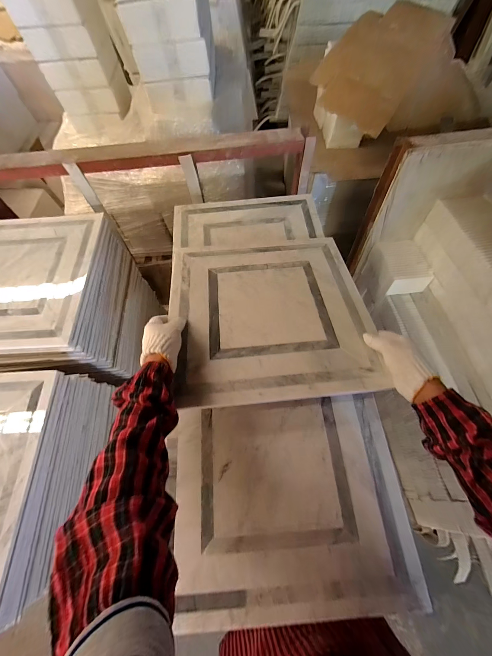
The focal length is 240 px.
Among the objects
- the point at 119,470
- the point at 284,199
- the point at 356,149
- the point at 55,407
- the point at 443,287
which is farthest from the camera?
the point at 356,149

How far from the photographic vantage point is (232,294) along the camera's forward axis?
51.6 cm

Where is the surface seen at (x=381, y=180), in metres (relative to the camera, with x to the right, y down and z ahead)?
(0.461, -0.501, 0.823)

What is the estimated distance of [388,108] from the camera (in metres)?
0.806

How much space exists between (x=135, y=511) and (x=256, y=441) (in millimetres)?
228

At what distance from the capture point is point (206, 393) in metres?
0.395

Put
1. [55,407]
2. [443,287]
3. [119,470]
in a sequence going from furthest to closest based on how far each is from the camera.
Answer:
[443,287]
[55,407]
[119,470]

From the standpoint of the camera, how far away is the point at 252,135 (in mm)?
710

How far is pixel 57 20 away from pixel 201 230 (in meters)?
0.978

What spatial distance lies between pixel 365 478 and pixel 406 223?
88.3cm

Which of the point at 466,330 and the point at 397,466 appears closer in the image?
the point at 466,330

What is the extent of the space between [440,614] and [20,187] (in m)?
2.730

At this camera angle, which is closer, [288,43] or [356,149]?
[356,149]

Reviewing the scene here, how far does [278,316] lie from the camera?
1.577 feet

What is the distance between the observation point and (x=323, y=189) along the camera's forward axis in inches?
41.26

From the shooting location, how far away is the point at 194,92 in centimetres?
87.1

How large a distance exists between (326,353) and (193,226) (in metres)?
0.485

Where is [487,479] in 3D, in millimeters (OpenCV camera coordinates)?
(288, 182, 290)

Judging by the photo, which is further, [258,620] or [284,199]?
[284,199]

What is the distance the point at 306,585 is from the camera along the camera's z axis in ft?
1.144

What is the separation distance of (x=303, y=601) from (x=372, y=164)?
1319 mm

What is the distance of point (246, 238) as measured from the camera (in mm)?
634

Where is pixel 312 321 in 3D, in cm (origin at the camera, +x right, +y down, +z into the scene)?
(12.9, -1.2, 47.1)
